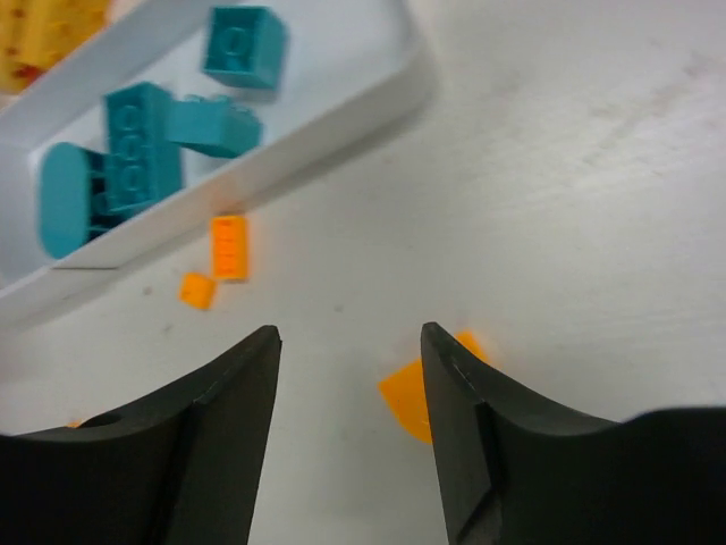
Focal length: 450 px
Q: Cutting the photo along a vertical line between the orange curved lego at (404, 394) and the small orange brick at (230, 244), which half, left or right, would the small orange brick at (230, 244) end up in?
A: Left.
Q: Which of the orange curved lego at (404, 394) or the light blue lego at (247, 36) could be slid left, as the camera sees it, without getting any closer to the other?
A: The light blue lego.
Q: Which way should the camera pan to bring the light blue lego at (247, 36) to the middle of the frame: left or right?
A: Left.
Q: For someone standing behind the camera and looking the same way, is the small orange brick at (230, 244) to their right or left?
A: Left.
